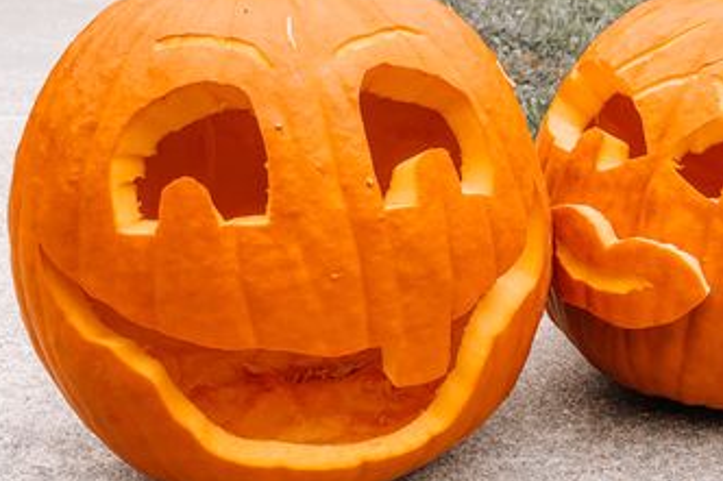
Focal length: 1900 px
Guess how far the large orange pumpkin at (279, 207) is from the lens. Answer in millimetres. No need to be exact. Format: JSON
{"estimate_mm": 999}
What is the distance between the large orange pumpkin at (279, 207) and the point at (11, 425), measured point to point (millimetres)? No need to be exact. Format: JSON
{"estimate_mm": 286}
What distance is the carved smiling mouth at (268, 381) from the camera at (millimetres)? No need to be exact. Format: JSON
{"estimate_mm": 1080}
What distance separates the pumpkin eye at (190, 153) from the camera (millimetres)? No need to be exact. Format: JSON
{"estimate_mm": 1091}
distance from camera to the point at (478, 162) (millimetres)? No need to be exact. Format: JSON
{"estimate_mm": 1060}
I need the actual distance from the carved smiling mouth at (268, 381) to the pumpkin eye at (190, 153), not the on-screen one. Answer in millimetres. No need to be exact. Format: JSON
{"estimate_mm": 140}
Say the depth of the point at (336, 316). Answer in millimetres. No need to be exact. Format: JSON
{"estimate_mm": 1015}
